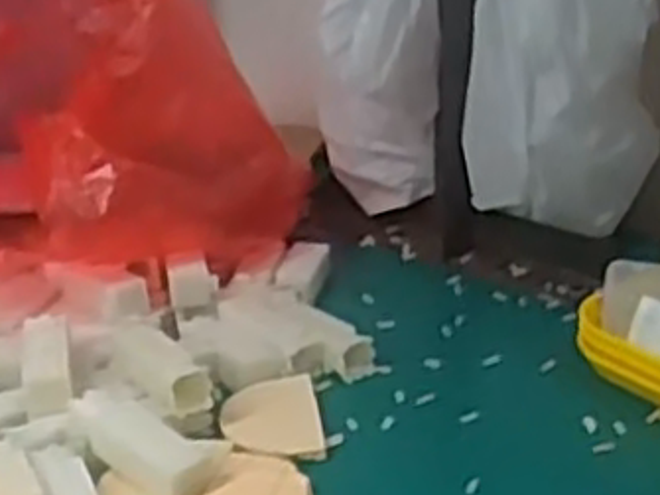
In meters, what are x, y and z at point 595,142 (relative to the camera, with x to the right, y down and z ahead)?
(0.142, -0.056, 0.685)

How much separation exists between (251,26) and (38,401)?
0.456 metres

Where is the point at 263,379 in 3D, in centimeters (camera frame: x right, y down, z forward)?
(-3.1, 6.1, 59.9)

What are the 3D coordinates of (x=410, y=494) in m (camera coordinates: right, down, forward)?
(0.033, 0.100, 0.517)

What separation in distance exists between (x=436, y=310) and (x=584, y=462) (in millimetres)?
167

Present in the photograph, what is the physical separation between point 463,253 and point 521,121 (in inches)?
3.65

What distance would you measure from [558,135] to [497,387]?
155 mm

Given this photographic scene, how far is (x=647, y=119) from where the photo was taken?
0.723m

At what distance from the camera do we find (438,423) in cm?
56.9

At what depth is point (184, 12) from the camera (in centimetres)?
70.0

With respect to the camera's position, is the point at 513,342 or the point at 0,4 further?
the point at 0,4

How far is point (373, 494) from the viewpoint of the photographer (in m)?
0.518

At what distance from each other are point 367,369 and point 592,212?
182 mm

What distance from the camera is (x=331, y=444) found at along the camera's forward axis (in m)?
0.555

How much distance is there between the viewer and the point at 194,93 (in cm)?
67.6

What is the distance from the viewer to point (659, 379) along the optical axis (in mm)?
556

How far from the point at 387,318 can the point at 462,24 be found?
16.2cm

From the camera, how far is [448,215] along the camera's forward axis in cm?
74.4

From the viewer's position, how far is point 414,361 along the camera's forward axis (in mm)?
624
